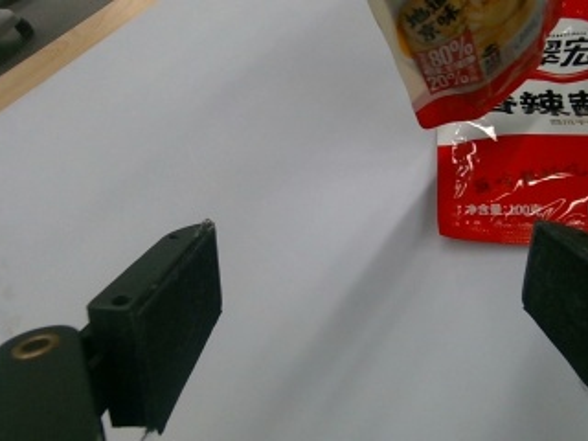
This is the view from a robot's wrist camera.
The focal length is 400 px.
Estimate the real-world distance between the point at (566, 368) and the red packet at (585, 157). Measure in cm. Digits only.

10.8

Looking at this photo, what's the depth of the point at (361, 384) (cm)? Digits only.

18.2

How far is it from the point at (388, 258) over to the point at (392, 261) (cm)? Digits only.

0.3

